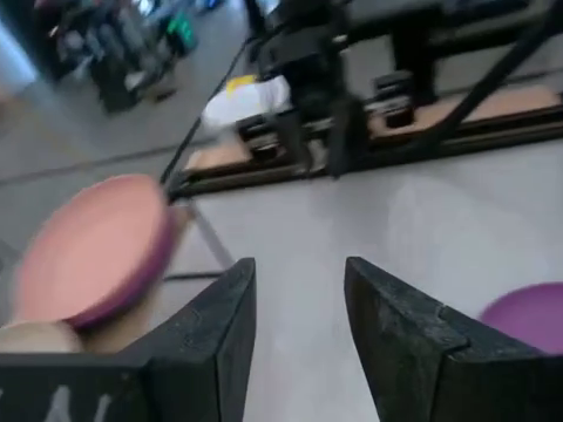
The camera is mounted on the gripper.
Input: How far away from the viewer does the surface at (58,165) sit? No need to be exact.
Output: about 122 inches
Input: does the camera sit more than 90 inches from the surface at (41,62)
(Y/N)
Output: Y
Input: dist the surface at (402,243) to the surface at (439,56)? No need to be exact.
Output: about 19 inches
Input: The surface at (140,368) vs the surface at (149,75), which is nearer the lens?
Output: the surface at (140,368)
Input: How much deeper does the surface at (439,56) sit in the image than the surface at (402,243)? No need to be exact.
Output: about 11 inches
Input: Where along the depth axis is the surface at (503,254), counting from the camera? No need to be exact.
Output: about 18 inches
